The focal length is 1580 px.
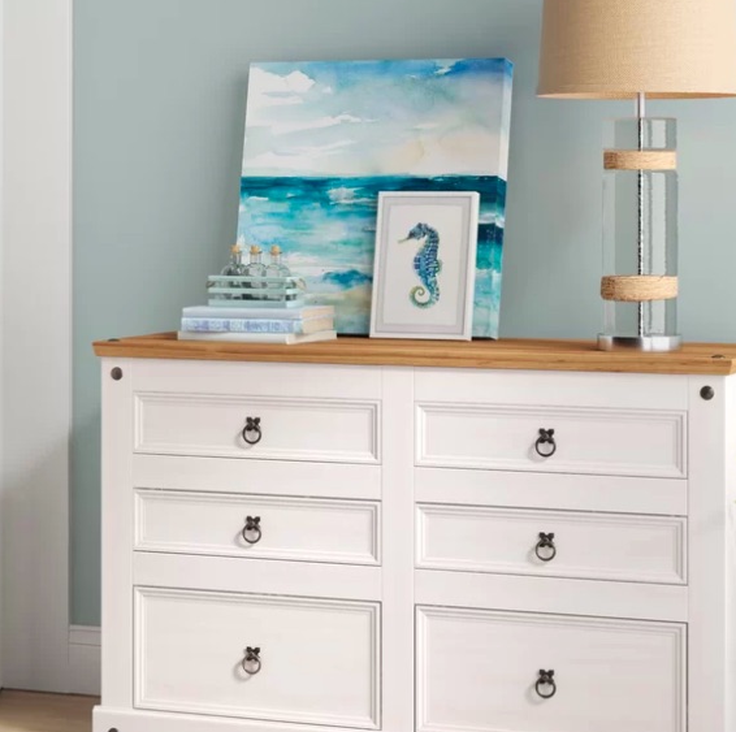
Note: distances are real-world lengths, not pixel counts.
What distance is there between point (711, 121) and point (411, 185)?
645mm

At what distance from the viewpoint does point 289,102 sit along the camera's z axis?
3.53m

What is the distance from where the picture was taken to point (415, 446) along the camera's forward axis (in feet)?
10.0

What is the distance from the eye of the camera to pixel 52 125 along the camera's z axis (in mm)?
3733

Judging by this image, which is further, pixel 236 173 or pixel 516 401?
pixel 236 173

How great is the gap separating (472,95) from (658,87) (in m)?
0.54

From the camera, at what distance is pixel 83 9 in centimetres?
371

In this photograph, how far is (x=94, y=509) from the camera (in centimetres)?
378

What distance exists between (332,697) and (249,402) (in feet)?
2.00

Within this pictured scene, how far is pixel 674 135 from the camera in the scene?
3136 mm

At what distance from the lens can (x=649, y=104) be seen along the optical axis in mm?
3340

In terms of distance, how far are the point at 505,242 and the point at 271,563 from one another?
0.87 m

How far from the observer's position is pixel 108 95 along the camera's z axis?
3.71m

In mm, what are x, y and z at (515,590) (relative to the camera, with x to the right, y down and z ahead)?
(282, 429, 2999)

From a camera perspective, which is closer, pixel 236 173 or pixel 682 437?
pixel 682 437

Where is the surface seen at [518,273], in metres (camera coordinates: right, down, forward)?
(0.33, -0.20, 3.43)

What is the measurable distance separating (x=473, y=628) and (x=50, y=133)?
1.58 metres

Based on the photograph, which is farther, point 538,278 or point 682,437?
point 538,278

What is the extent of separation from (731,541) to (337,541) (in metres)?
0.76

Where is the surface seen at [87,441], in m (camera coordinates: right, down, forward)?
(-0.67, 0.18, 3.77)

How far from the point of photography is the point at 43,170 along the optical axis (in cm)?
374
